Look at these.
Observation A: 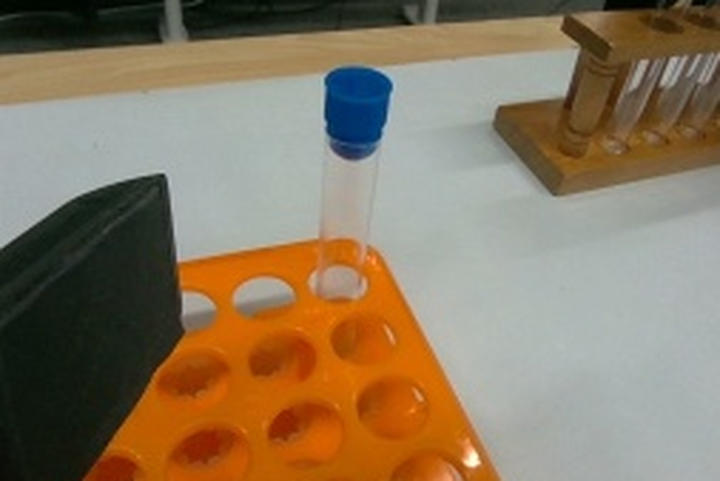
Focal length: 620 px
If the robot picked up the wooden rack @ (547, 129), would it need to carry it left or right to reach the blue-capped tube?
Left.
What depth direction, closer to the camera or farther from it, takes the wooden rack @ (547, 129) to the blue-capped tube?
Closer.
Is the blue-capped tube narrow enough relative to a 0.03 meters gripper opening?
Yes.
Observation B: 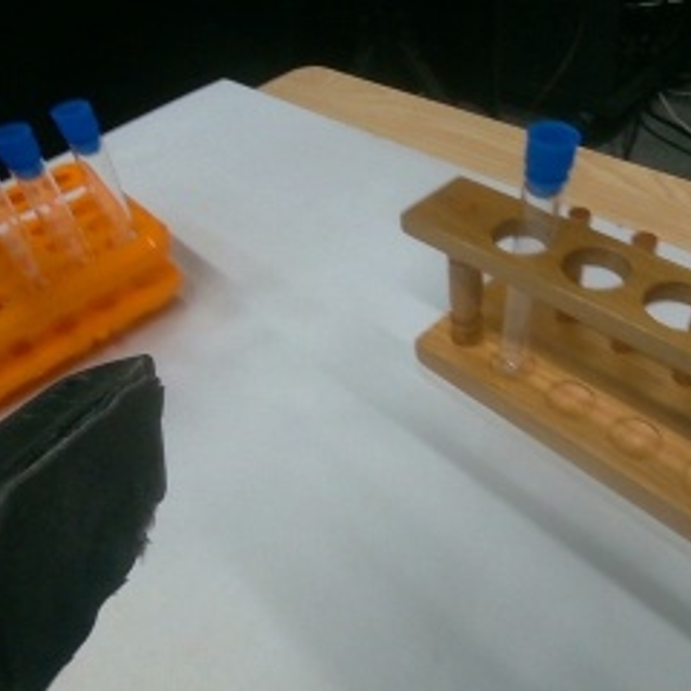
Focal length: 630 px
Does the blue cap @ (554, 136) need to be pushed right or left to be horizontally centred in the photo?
Left.
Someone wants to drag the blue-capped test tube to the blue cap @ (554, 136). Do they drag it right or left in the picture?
Right.
